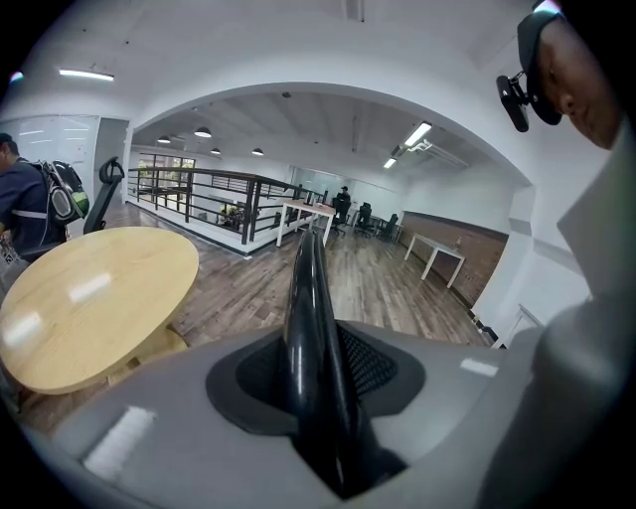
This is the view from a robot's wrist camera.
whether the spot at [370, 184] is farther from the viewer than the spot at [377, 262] Yes.
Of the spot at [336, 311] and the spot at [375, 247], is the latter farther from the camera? Yes.
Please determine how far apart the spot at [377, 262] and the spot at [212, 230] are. Roughly 9.9ft.
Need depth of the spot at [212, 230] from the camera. Somewhere near 6.7ft.
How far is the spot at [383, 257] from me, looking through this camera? Depth: 10.8ft.
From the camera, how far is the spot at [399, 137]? 11.6ft.
